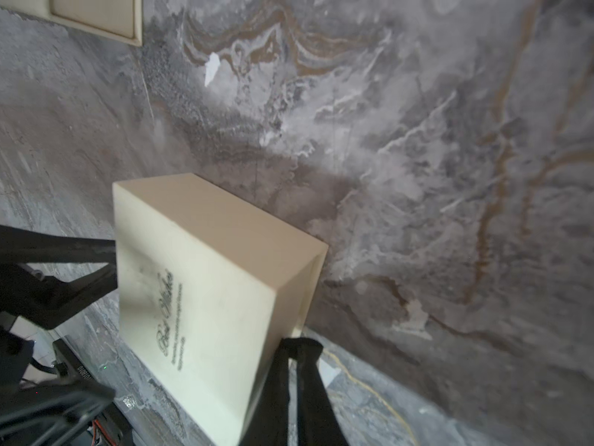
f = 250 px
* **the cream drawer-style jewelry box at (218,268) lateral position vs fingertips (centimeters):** 2.3 to the left
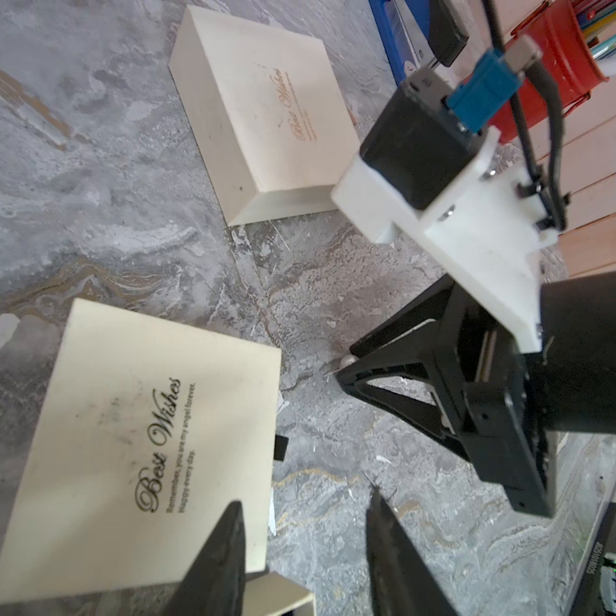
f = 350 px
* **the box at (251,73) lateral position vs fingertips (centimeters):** 2.8 to the left
